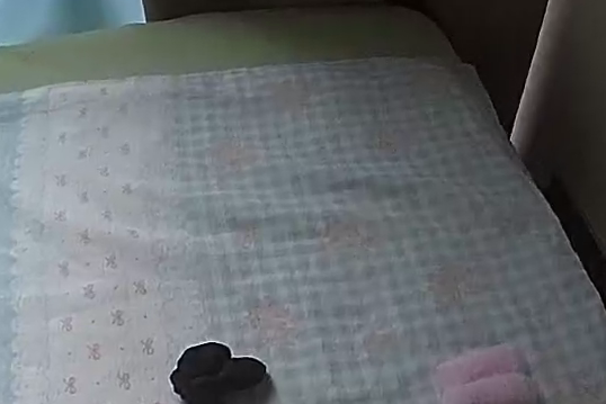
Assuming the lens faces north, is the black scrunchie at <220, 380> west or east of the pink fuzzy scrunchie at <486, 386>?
west
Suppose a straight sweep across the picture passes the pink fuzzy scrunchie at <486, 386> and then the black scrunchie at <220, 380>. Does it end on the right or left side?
left
